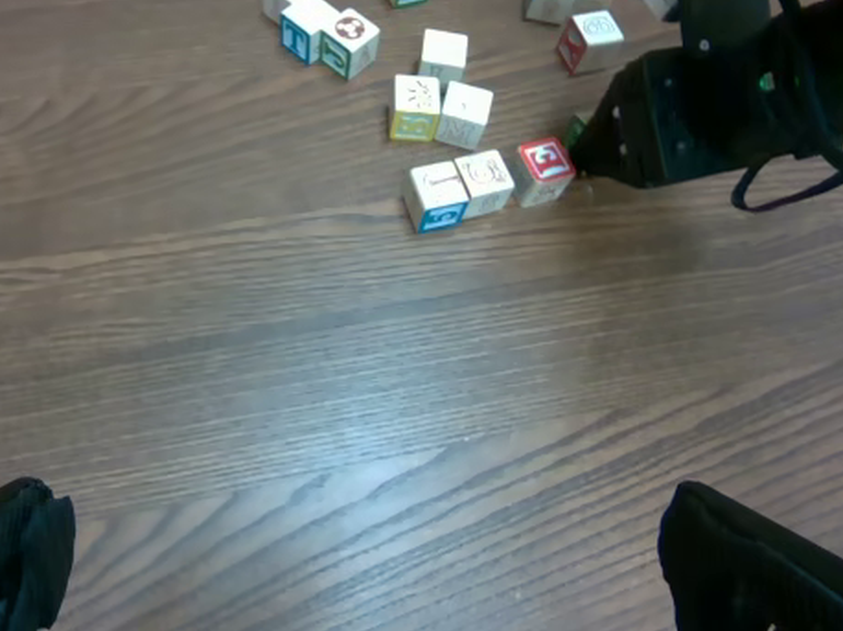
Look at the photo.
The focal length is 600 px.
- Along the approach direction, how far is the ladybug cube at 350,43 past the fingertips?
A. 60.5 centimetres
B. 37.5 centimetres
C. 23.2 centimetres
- B. 37.5 centimetres
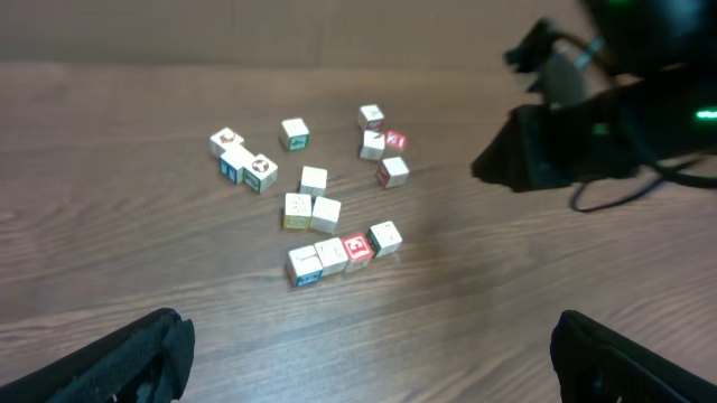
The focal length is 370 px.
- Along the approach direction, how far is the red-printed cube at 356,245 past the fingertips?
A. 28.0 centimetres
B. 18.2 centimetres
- A. 28.0 centimetres
